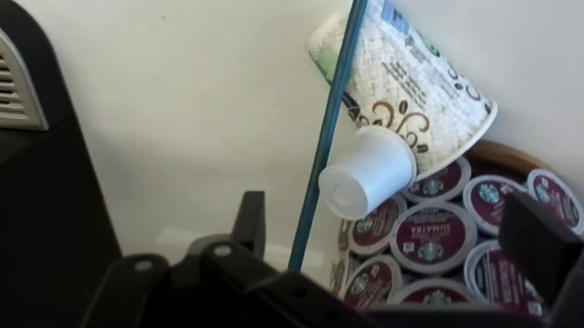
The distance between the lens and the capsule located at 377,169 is 25.6 cm.
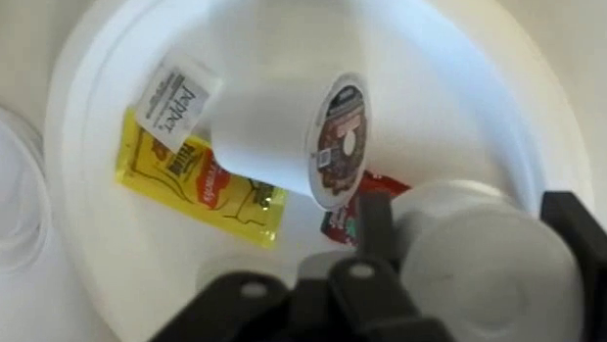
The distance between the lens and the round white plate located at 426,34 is 25.3 cm.
